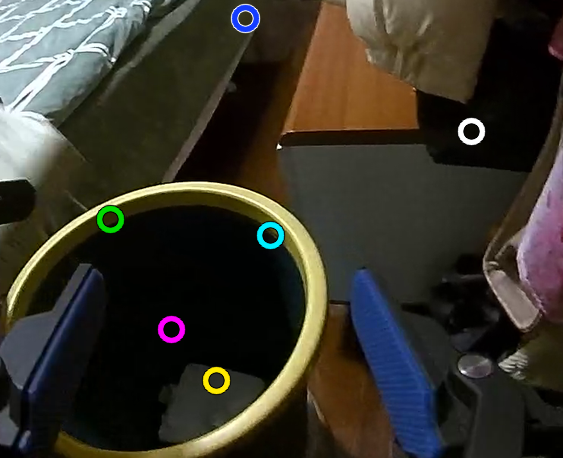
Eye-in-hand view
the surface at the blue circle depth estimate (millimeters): 1727
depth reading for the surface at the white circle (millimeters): 377
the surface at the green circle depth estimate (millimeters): 370
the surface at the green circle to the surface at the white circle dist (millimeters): 318
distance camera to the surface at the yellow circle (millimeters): 493
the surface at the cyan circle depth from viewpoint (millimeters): 347
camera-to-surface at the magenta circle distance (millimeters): 465
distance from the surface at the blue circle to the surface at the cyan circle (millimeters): 1622
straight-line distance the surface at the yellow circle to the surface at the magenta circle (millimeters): 81
